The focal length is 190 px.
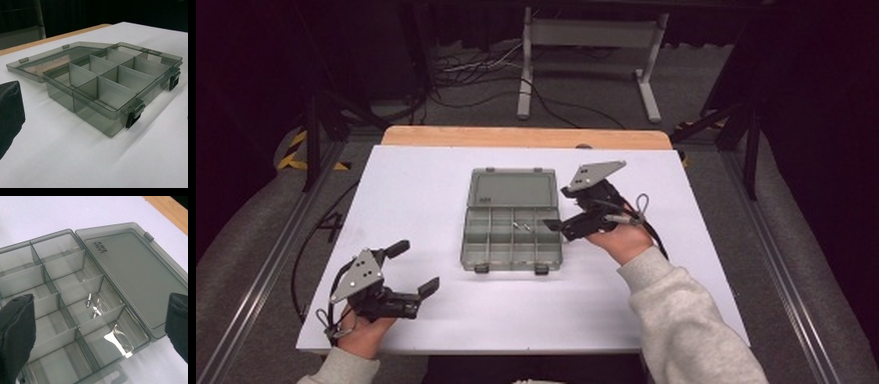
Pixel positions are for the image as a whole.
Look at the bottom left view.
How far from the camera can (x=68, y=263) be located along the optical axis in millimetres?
263

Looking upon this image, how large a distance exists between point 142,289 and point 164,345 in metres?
0.084

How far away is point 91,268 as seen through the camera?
295 mm

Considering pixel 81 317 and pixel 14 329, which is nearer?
pixel 14 329

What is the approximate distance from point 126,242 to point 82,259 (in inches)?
4.07

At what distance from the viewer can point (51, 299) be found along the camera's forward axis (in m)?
0.220

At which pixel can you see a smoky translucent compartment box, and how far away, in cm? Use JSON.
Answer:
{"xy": [61, 314], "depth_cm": 24.6}

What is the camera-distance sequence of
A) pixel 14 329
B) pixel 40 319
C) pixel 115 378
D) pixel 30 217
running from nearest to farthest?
pixel 14 329 < pixel 115 378 < pixel 40 319 < pixel 30 217

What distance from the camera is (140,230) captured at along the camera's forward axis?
0.351m

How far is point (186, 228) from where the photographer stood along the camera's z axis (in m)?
0.398

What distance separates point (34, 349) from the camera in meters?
0.183

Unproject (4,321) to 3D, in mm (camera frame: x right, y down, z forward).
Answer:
(-33, 12, 67)

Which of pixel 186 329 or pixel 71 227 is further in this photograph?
pixel 71 227

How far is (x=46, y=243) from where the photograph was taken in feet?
0.901

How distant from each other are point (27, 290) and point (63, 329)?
0.079 m

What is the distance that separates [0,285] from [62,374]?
0.430 ft

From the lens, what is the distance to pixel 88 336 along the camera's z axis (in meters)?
0.234

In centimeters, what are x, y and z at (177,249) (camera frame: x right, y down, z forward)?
(15.1, -7.3, 34.9)
